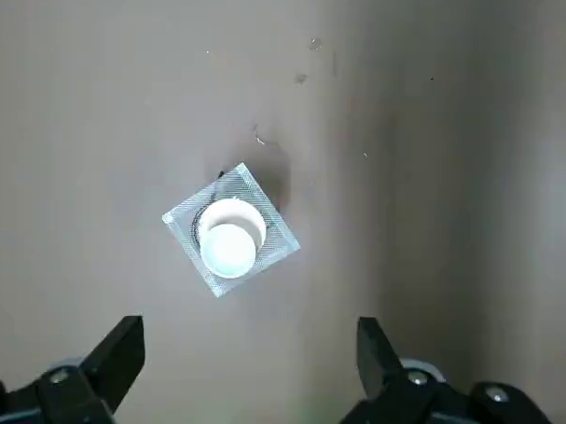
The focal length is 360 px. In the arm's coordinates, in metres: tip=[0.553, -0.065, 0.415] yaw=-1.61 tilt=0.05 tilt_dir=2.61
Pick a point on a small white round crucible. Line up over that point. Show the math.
Small white round crucible: pixel (228, 242)
Going straight down, the gripper lands at: (274, 207)
Offset right in the image ≈ -0.054 m
Offset up in the image ≈ -0.039 m
Image right, in the arm's axes = (cos(yaw), sin(yaw)) = (cos(-1.61), sin(-1.61)) = (-0.039, -0.999)
Image up, in the arm's axes = (-sin(yaw), cos(yaw)) = (0.999, -0.039)
Move = offset right · image right + offset up · image up = -0.054 · (-0.039, -0.999) + (-0.039) · (0.999, -0.039) = (-0.037, 0.055) m
Target = tip + move = (0.553, -0.065) + (-0.037, 0.055) = (0.516, -0.010) m
Length of the move = √((-0.037)² + 0.055²) = 0.066 m
Already lined up (within 0.02 m)? 0.066 ≥ 0.02, so no
